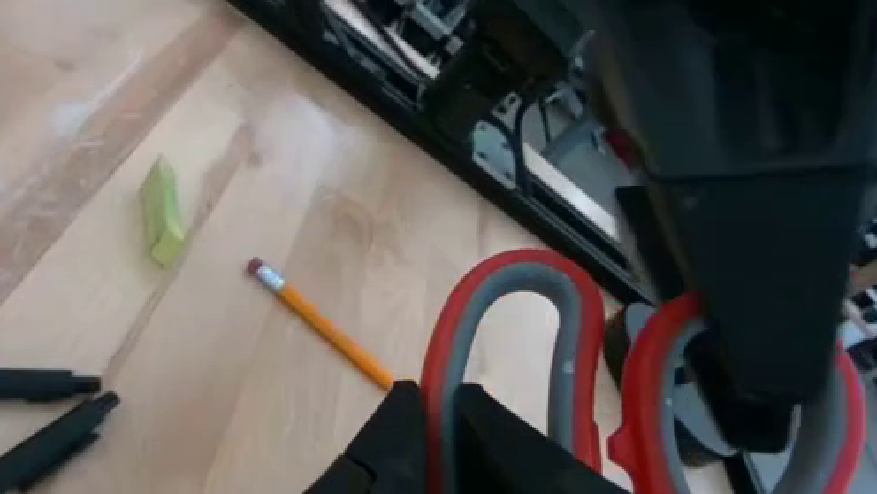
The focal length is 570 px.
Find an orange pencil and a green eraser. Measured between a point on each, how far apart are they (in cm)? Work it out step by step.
Orange pencil: pixel (320, 324), depth ≈ 29.2 cm
Green eraser: pixel (161, 213), depth ≈ 25.2 cm
Gap in the image plane ≈ 8.3 cm
Depth gap = 29.2 − 25.2 = 4.0 cm
Total distance = √(gap in the image plane² + depth gap²) = √(8.3² + 4.0²) = 9.2 cm
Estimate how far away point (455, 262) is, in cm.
41.8
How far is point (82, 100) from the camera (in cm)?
28.2
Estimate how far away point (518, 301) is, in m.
0.444
